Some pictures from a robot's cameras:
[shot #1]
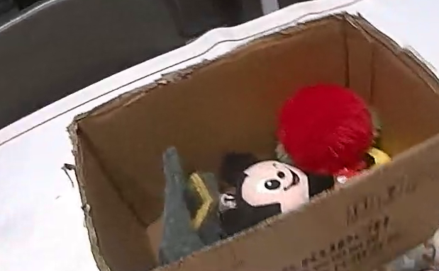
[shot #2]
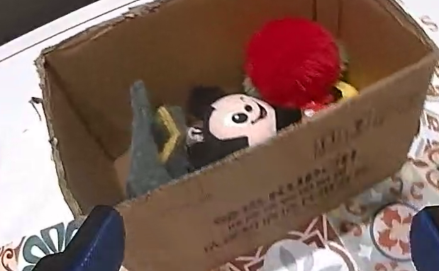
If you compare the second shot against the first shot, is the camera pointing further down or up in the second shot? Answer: down
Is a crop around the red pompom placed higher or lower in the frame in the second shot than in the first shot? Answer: higher
